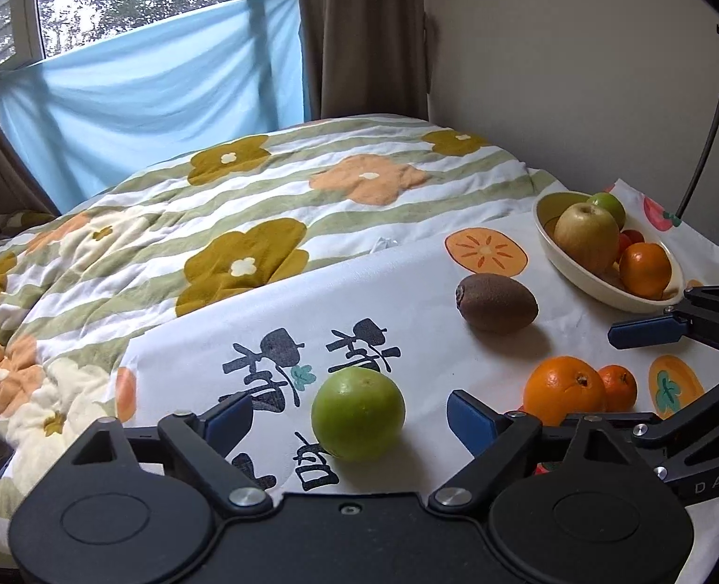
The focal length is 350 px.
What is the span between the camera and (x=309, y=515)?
55 millimetres

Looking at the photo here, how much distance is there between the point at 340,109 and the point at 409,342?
1355 mm

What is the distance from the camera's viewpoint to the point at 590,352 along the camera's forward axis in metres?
0.238

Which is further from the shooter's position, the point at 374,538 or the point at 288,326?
the point at 288,326

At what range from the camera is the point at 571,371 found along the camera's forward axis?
17.9cm

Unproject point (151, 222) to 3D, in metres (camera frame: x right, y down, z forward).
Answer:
(-0.527, -0.186, 0.769)

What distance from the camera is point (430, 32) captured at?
3.785ft

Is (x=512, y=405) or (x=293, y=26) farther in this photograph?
(x=293, y=26)

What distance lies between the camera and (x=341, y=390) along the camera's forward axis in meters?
0.175

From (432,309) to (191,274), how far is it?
1.687 feet

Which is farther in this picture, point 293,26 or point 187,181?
point 293,26

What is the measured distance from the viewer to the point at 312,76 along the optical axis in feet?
4.072

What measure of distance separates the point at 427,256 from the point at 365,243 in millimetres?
318

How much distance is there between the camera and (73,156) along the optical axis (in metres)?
0.975

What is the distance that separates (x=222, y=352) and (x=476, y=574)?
0.243 metres

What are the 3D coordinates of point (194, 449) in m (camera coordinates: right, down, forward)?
(-0.042, 0.040, 0.075)

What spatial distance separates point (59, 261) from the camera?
25.26 inches

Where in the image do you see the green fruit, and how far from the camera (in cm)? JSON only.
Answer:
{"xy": [358, 413], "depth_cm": 16.9}
